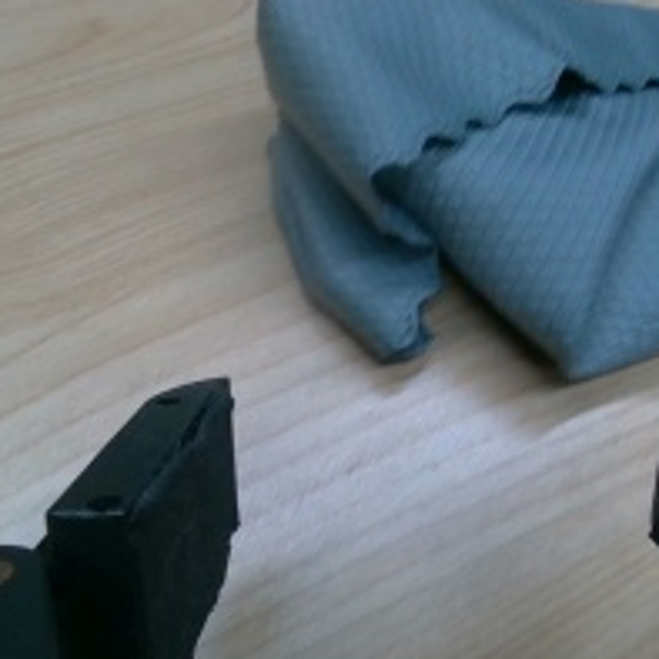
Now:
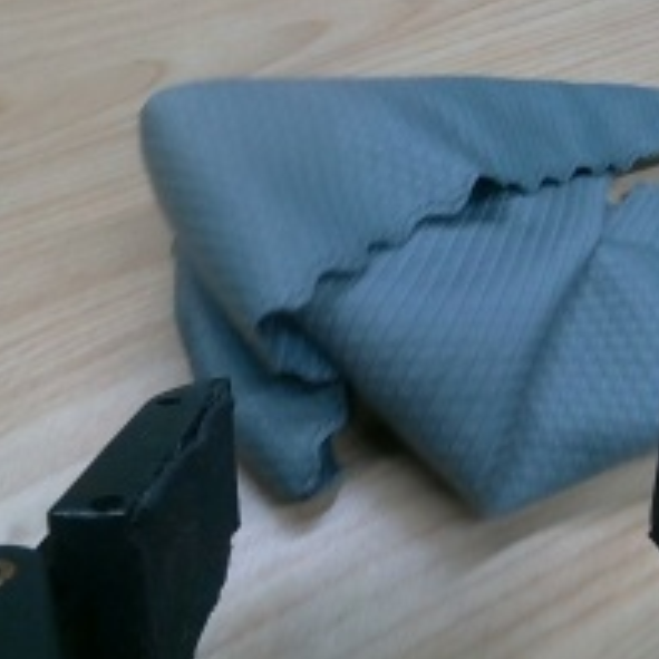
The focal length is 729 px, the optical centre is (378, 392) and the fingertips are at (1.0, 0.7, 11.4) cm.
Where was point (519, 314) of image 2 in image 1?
[604, 187]
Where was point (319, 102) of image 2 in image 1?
out of view
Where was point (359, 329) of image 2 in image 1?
[459, 193]
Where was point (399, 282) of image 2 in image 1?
[494, 156]
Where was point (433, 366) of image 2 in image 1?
[527, 228]
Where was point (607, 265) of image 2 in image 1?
out of view
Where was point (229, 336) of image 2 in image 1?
[332, 206]
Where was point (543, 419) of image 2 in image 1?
[624, 291]
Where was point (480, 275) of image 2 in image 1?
[567, 154]
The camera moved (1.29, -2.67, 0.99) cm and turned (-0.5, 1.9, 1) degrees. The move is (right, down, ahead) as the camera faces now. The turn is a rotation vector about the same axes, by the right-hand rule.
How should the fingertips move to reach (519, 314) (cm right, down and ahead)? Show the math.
Match in image 1: (604, 187)
Lens distortion: small
With the camera's turn undone = (604, 187) rotated by (0.5, -1.9, -1) degrees = (575, 178)
Shift in y = 178 - 314 = -136 px
Pixels from centre = 178 - 392 = -214 px
Depth = (focal length * move down - pixels from centre * move ahead) / shift = (729 * (-2.67) - (-214) * 0.99) / (-136) = (-1946.43 - (-211.86)) / (-136) = -1734.57 / (-136) = 12.8 cm
Right of the camera = (x - centre x) * depth / focal length = (519 - 378) * 12.8 / 729 = 2.5 cm
Down from the camera = (y - centre y) * depth / focal length = (314 - 392) * 12.8 / 729 = -1.4 cm
From the fingertips = (right, down, depth) - fingertips = (2.5, -1.4, 12.8) - (1.0, 0.7, 11.4) = (1.5, -2.1, 1.4) cm
Would the fingertips close on that exact spot? no
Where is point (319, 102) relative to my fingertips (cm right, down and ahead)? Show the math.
Match in image 1: out of view, so can't triangulate
Estimated depth ≈ 13.3 cm
Right of the camera = (x - centre x) * depth / focal length = (319 - 378) * 13.3 / 729 = -1.1 cm
Down from the camera = (y - centre y) * depth / focal length = (102 - 392) * 13.3 / 729 = -5.3 cm
From the fingertips = (right, down, depth) - fingertips = (-1.1, -5.3, 13.3) - (1.0, 0.7, 11.4) = (-2.1, -6.0, 1.9) cm
Would the fingertips close on that exact spot? no
